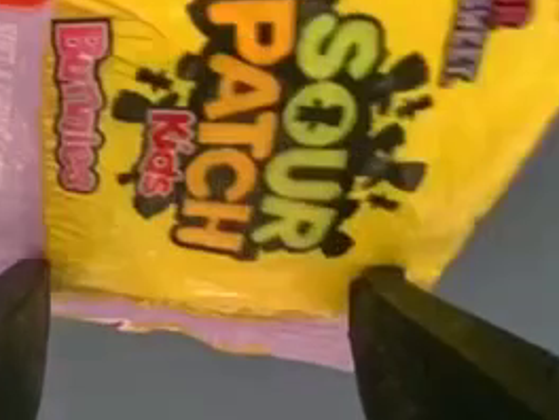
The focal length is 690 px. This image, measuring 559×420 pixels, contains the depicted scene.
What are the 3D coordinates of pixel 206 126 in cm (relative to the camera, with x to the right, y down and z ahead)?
(-0.9, -1.0, 8.6)

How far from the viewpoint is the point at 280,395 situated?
0.12 m

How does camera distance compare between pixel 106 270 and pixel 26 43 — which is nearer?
pixel 26 43

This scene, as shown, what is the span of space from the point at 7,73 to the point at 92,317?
4.1cm

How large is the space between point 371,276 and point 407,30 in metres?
0.04

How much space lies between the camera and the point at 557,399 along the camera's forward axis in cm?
7.1

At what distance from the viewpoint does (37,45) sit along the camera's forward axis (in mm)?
79

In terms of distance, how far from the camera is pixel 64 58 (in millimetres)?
80

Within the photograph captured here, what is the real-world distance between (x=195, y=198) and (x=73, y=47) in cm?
2.6

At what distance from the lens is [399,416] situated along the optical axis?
9.4 cm

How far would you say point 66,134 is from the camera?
8.5 centimetres

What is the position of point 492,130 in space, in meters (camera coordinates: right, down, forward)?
(0.026, -0.010, 0.092)

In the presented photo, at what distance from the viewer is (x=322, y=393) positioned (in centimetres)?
12.6

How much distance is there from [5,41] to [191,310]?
49 millimetres

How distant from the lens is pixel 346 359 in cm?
11.7

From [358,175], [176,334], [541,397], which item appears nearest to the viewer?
[541,397]

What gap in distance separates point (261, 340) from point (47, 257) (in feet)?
0.12

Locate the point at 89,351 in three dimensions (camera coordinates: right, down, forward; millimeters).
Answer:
(-33, 24, 116)

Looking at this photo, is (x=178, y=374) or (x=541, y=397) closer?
(x=541, y=397)

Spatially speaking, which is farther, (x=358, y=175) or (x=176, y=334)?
(x=176, y=334)

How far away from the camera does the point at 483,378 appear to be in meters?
0.08

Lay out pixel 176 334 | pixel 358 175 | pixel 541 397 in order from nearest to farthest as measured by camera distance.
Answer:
pixel 541 397, pixel 358 175, pixel 176 334
